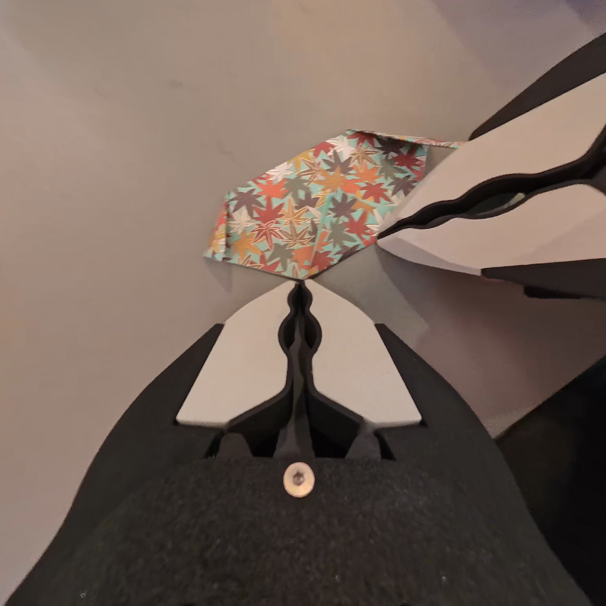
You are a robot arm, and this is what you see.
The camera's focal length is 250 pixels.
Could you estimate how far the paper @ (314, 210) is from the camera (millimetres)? 153 mm.
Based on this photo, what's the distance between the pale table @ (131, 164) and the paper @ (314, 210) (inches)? They're about 4.4 in apart.
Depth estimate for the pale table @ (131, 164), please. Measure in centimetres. Approximately 15.0 cm.
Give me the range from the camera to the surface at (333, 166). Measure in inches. It's roughly 6.2 in from the lens.
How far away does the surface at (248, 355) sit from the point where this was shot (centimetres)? About 8.2 cm from the camera.
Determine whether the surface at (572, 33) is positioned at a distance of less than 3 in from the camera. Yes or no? No.
